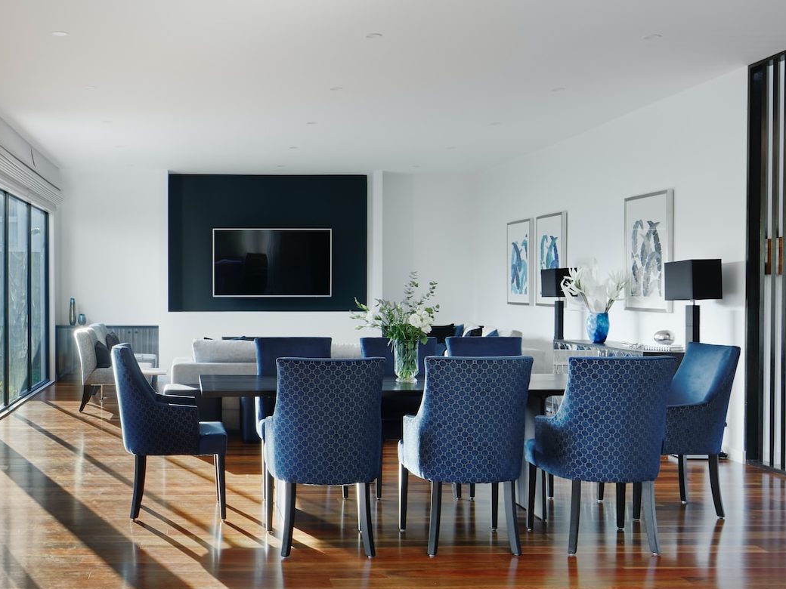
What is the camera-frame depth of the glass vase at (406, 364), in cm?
508.2
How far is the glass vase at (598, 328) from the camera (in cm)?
775.4
